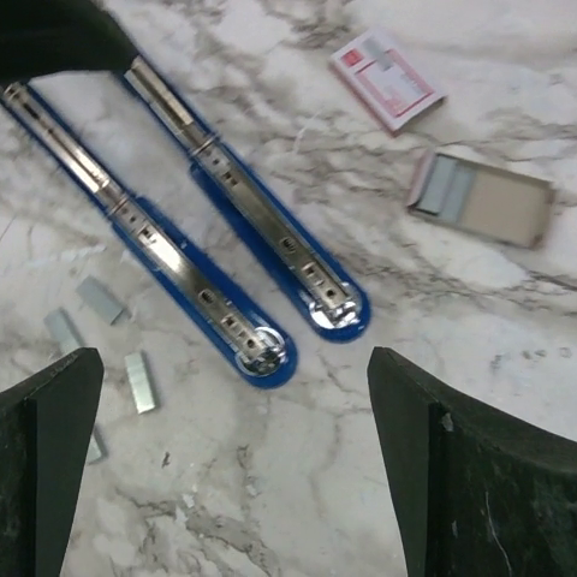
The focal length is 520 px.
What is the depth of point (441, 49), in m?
0.333
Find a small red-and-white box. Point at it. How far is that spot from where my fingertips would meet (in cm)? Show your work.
Where the fingertips would meet: at (237, 358), depth ≈ 14.9 cm
Small red-and-white box: at (388, 83), depth ≈ 32.3 cm
Ahead = object depth - fingertip depth = 32.3 - 14.9 = 17.4 cm
Right of the fingertips ≈ 8.8 cm
Down from the fingertips ≈ -14.8 cm
Total distance = √(ahead² + right² + down²) = √(17.4² + 8.8² + (-14.8)²) = 24.5 cm
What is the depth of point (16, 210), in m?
0.369
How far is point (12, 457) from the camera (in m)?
0.094
